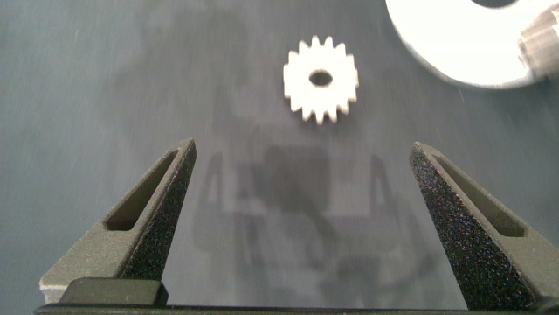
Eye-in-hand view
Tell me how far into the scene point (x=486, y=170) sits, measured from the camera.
Approx. 7.6 inches.
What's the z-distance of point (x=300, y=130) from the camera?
Approx. 7.3 inches.
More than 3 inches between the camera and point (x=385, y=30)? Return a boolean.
True
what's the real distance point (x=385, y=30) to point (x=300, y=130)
Approx. 3.5 inches.
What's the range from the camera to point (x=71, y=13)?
Approx. 7.1 inches.
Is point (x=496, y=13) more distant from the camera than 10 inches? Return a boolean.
False
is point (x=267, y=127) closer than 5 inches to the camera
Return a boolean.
False
